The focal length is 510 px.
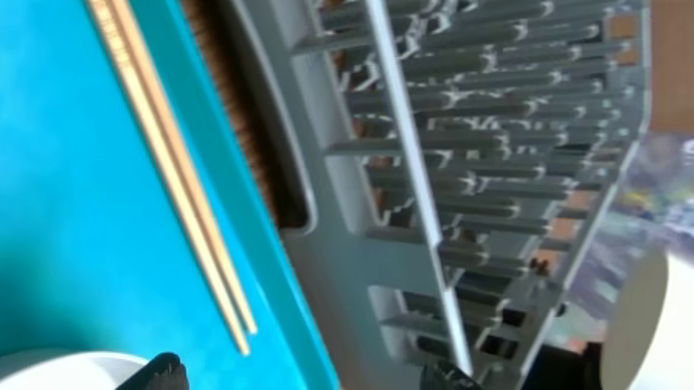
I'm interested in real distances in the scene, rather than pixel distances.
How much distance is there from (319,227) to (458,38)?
0.598 ft

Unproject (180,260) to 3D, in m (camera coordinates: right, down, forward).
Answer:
(-0.085, 0.033, 0.250)

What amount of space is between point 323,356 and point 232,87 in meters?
0.175

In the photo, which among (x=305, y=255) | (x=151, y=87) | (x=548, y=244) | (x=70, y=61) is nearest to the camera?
(x=70, y=61)

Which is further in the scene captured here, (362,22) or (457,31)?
(457,31)

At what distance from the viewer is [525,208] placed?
0.484 meters

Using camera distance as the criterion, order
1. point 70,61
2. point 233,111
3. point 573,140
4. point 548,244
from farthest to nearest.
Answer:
point 573,140 > point 548,244 > point 233,111 > point 70,61

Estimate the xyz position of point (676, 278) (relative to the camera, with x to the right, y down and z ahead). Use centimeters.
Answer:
(14.9, 3.8, 24.0)

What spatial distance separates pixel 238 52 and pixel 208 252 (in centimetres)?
10.6

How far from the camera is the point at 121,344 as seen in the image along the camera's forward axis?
22.8 centimetres

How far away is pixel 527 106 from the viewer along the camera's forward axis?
0.360 m

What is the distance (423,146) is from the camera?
1.185ft

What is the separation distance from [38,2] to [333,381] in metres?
0.267

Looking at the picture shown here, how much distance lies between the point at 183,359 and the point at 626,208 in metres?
0.930

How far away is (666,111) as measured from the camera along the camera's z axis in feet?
2.706

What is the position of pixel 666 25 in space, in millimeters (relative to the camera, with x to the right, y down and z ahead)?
(461, -245, 767)

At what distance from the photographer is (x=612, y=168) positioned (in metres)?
0.544

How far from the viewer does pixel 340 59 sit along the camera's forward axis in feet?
0.793

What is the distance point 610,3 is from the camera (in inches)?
20.08

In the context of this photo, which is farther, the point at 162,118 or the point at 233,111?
the point at 233,111

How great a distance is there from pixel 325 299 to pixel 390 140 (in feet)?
0.426

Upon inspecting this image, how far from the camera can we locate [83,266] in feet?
0.690
